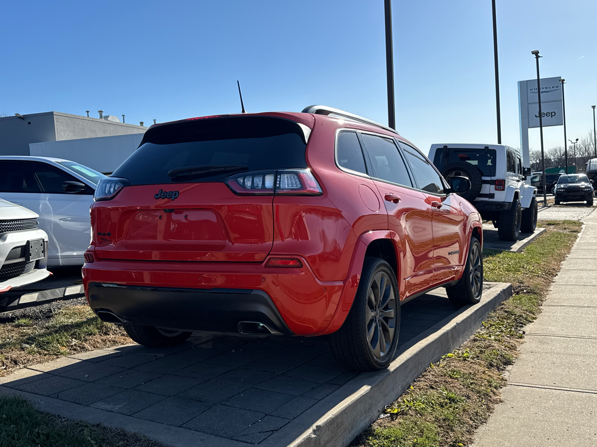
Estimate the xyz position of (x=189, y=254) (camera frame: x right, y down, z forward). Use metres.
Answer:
(-0.63, 0.18, 3.20)

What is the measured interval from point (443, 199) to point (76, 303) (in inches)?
158

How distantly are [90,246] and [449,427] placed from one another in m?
2.52

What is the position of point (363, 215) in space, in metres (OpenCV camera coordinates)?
(0.41, -0.05, 3.47)

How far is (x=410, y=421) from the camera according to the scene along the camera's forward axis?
11.0 feet

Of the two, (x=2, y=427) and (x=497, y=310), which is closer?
(x=2, y=427)

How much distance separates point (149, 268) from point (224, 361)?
1107 mm

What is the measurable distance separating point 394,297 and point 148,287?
1.70 metres

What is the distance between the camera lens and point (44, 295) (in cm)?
597

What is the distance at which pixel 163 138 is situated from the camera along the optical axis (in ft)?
12.1

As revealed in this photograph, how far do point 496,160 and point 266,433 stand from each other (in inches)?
441

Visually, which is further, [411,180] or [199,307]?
[411,180]

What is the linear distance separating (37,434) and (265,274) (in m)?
1.35

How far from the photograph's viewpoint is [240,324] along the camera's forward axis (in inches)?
121

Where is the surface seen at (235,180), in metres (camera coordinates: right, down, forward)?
(-0.36, -0.25, 3.17)

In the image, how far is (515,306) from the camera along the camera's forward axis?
21.7ft

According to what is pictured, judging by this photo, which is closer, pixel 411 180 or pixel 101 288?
pixel 101 288

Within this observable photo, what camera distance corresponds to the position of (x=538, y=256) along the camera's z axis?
34.4 ft

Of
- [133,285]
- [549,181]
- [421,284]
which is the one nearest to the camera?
[133,285]

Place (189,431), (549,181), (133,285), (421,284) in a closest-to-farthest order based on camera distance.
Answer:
(189,431), (133,285), (421,284), (549,181)

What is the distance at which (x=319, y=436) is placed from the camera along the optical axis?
2.73m

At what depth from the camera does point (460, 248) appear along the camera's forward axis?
18.1ft

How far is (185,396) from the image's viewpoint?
327cm
